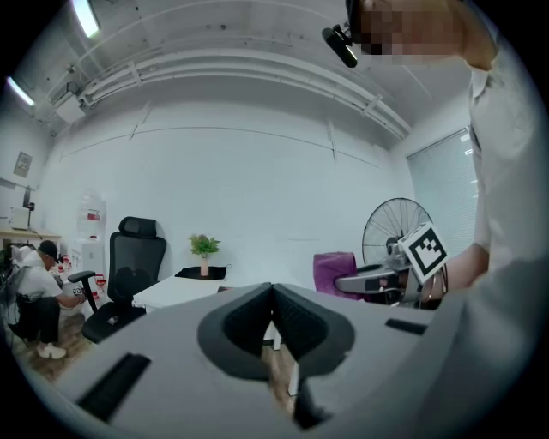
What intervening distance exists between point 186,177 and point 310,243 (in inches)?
51.37

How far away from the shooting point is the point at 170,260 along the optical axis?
0.91 m

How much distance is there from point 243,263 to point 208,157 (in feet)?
3.38

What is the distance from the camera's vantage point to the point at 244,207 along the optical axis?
1.10 metres

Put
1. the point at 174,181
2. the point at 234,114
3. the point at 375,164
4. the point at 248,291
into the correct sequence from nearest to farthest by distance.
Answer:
the point at 248,291 < the point at 174,181 < the point at 234,114 < the point at 375,164

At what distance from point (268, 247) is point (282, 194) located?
0.50 m

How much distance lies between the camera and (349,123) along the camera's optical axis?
62.71 inches

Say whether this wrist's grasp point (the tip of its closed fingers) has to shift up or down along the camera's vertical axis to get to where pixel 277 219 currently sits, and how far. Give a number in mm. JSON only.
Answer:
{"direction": "up", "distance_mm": 51}

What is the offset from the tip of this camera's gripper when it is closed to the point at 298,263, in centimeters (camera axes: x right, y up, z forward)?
(22.0, -34.9, 102.4)

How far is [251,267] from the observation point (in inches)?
41.32

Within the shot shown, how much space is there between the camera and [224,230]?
1.04m

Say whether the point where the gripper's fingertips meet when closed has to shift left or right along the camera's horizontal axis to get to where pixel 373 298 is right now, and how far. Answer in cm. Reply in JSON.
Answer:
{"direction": "right", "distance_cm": 15.8}

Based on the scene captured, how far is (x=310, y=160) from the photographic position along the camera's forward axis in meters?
1.31

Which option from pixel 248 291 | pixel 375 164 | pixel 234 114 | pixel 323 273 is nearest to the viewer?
pixel 248 291

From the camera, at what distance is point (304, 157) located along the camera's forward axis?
1.30 meters

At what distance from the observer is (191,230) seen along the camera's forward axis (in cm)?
98.3

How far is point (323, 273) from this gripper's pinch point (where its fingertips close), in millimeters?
136

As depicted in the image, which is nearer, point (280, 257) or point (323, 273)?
point (323, 273)

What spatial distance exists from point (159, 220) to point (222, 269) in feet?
2.36

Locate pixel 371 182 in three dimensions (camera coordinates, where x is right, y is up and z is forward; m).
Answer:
(1.312, 0.508, 1.475)

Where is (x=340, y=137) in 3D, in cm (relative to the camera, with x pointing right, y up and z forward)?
(91.6, 112.5, 148.0)

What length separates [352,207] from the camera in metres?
1.35

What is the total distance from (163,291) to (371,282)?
0.81 meters

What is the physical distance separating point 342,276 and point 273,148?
4.387ft

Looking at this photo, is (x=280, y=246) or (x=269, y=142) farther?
(x=269, y=142)

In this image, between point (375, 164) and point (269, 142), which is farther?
point (375, 164)

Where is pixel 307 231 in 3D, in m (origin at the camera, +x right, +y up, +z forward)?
(0.315, -0.116, 1.189)
